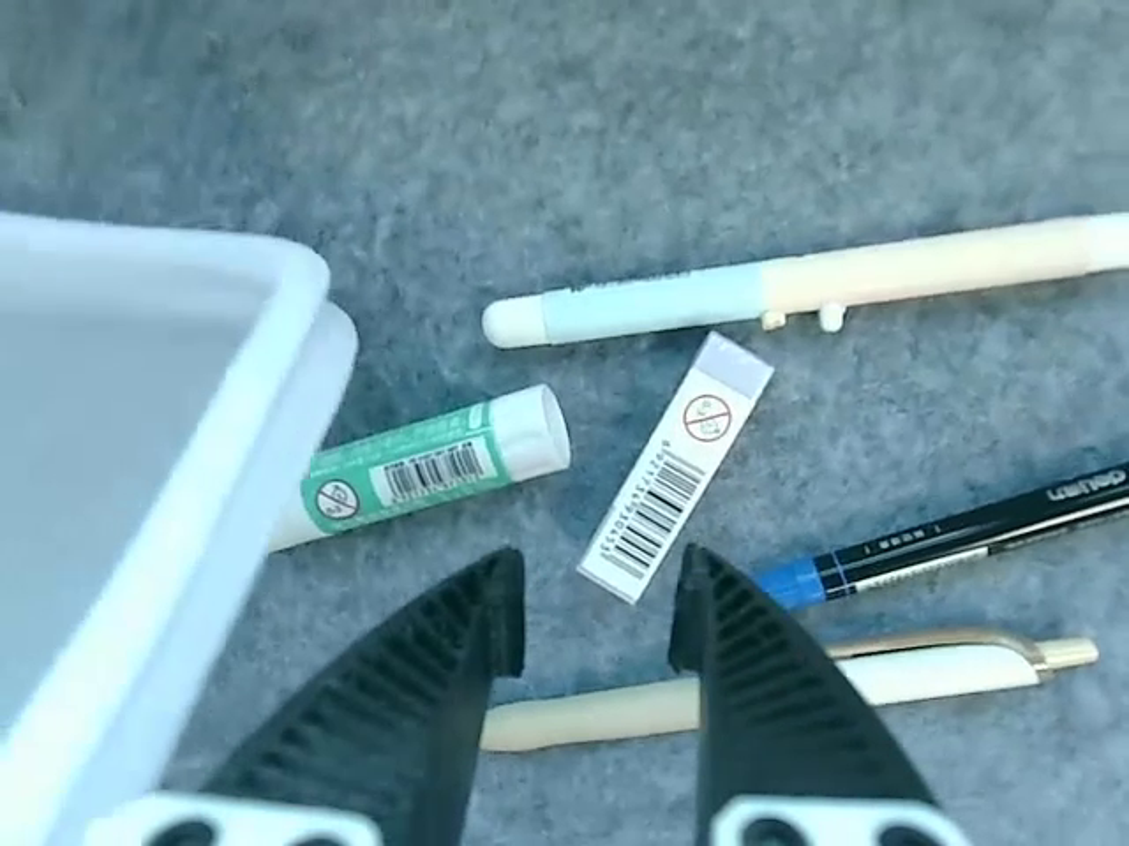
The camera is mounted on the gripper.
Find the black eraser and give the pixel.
No black eraser in this image.

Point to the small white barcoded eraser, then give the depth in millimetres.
(674, 466), 170 mm

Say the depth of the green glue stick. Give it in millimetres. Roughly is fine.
176

